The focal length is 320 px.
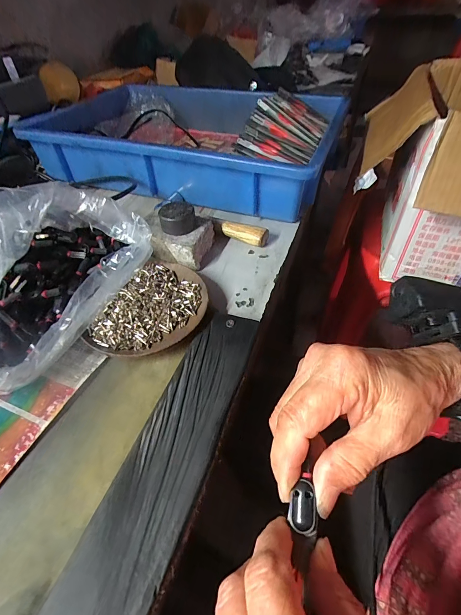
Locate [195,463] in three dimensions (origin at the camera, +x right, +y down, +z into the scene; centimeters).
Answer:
(-2.2, 9.9, 20.0)

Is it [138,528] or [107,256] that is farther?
[107,256]

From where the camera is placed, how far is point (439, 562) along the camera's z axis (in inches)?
8.94

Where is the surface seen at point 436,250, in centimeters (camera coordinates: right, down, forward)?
(29.4, -8.1, 45.0)

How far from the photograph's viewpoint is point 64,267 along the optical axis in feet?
1.016

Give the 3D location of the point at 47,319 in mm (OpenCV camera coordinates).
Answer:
(-158, 11, 274)

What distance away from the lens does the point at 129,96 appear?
0.608m

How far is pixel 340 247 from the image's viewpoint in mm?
1238

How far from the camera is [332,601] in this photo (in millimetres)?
128

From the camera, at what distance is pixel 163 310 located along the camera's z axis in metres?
0.279

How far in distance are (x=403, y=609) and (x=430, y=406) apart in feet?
0.504

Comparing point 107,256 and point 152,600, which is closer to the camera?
point 152,600

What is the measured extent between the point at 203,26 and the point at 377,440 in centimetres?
113.2

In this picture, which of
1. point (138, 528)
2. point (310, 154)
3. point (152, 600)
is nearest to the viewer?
point (152, 600)

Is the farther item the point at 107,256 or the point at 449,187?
the point at 449,187

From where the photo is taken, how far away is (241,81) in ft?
2.187

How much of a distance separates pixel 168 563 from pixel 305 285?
3.585 feet

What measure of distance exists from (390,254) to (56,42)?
0.857 m

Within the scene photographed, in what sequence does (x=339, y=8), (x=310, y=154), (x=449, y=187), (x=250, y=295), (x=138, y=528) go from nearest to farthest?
(x=138, y=528) → (x=250, y=295) → (x=449, y=187) → (x=310, y=154) → (x=339, y=8)

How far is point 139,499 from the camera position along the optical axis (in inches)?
7.29

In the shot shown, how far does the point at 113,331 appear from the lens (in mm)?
263

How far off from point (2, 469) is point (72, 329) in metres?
0.103

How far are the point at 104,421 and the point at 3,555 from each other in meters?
0.084
